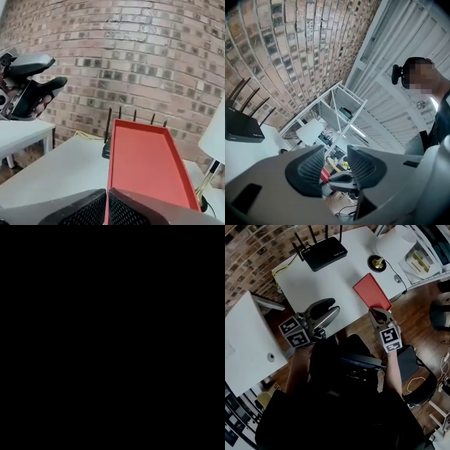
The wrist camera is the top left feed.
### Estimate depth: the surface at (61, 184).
About 30.7 cm from the camera.

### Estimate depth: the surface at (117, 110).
About 71.5 cm from the camera.

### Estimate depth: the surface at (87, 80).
About 73.7 cm from the camera.

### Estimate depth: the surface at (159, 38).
About 60.1 cm from the camera.

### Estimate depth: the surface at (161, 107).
About 64.8 cm from the camera.

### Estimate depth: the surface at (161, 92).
About 63.9 cm from the camera.

